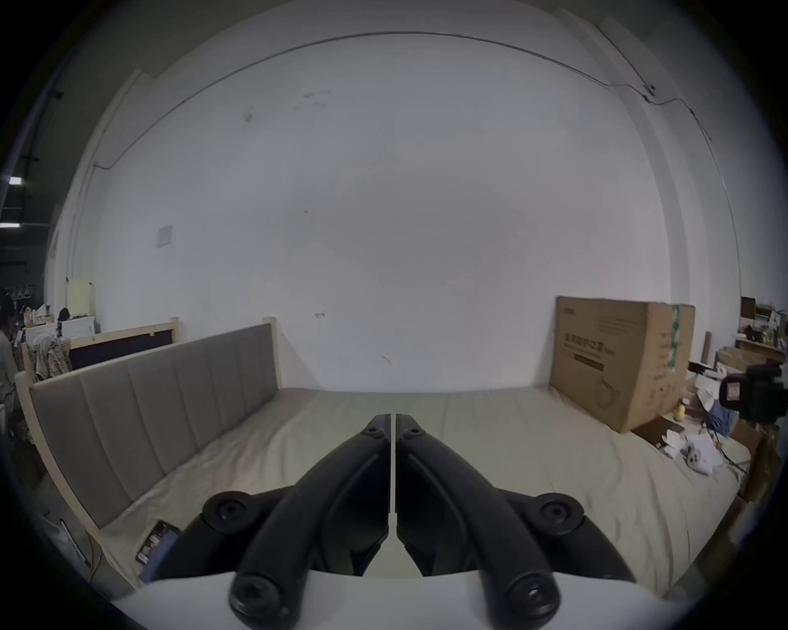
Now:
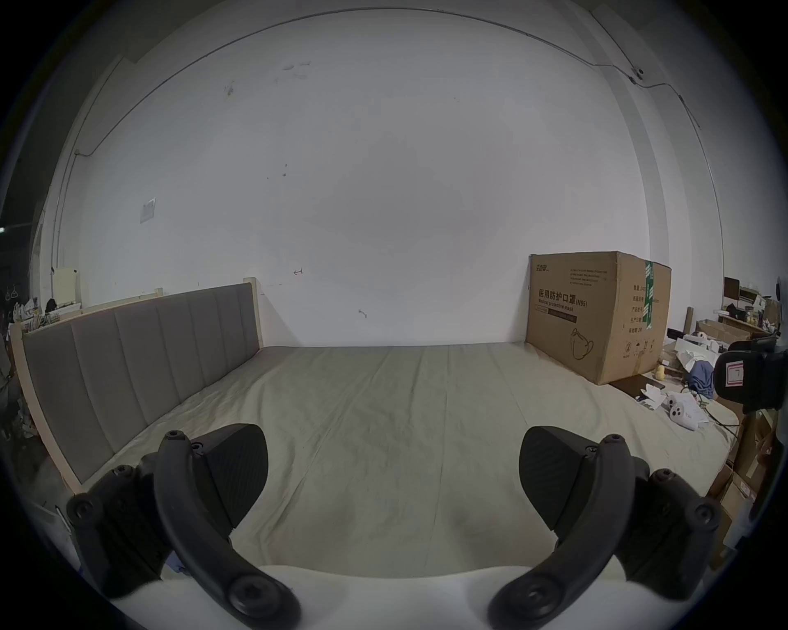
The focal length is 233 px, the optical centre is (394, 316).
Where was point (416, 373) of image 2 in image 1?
[442, 427]
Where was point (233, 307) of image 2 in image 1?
[252, 350]
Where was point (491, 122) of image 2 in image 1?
[515, 155]
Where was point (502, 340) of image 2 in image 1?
[526, 384]
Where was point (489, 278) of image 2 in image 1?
[514, 322]
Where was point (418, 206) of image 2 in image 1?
[443, 248]
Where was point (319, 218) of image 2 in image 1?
[341, 259]
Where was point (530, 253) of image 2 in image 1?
[556, 294]
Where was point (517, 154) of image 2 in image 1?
[543, 189]
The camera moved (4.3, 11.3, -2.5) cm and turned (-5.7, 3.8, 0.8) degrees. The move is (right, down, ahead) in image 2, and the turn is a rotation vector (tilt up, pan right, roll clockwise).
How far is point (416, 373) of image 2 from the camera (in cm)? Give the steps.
Same point in image 1: (442, 427)
Lens distortion: too large to triangulate
Estimated depth ≈ 85.3 cm
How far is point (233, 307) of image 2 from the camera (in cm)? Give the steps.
Same point in image 1: (252, 350)
Lens distortion: too large to triangulate
Estimated depth ≈ 90.4 cm
